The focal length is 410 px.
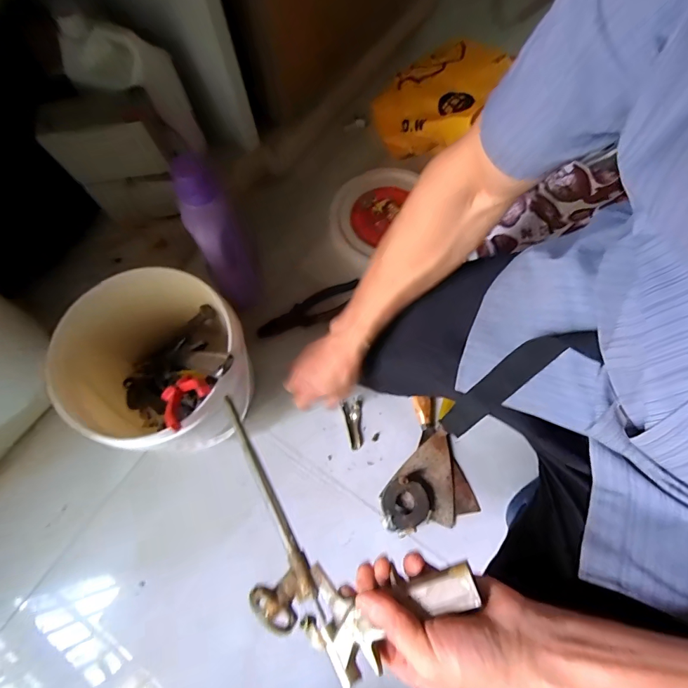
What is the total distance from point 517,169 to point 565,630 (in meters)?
0.326

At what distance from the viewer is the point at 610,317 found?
321 mm

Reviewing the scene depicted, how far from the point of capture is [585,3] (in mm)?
218

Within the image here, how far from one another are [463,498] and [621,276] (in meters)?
0.422

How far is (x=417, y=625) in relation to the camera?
28.7 centimetres

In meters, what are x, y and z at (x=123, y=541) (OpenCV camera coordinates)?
(-0.327, 0.292, 0.602)

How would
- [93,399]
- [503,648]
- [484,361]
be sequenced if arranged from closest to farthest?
[503,648] → [484,361] → [93,399]

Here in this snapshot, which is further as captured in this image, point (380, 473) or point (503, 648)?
point (380, 473)

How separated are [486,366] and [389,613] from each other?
0.248 m

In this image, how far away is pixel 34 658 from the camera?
57.3 centimetres

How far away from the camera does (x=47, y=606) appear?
0.587 meters

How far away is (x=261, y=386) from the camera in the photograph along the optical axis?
688 millimetres

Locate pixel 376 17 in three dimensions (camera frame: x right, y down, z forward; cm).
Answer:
(5.8, -58.1, 72.3)

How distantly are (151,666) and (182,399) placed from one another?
382 mm

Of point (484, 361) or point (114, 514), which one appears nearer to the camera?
point (484, 361)

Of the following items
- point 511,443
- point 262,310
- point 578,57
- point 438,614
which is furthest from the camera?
point 262,310

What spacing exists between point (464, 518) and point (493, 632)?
14.30 inches

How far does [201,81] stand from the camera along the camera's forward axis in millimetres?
743

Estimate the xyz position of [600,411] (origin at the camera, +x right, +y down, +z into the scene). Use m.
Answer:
(0.216, 0.057, 0.343)

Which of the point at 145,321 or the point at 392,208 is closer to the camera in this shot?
the point at 145,321

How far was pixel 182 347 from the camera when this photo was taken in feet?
2.102

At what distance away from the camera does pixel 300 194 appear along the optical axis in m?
0.735

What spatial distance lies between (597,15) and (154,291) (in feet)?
1.743
